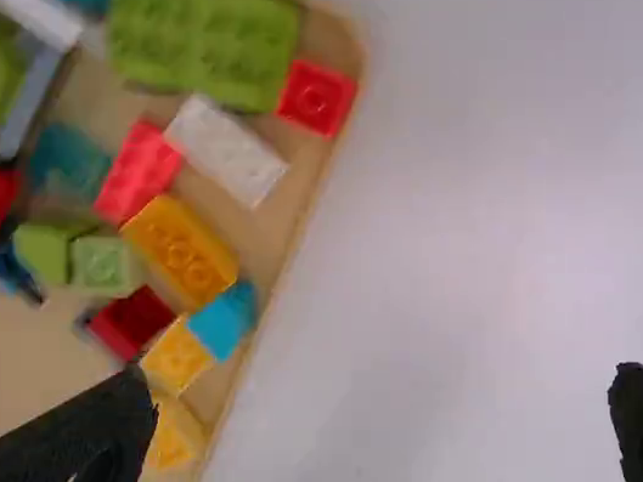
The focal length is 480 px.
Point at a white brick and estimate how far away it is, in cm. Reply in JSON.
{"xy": [226, 149], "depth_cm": 26.2}
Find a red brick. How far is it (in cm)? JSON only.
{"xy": [316, 97], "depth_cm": 24.3}
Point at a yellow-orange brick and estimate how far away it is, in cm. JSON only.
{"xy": [182, 249], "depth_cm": 27.0}
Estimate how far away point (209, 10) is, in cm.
23.3
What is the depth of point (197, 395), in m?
0.32
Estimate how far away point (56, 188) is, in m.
0.28
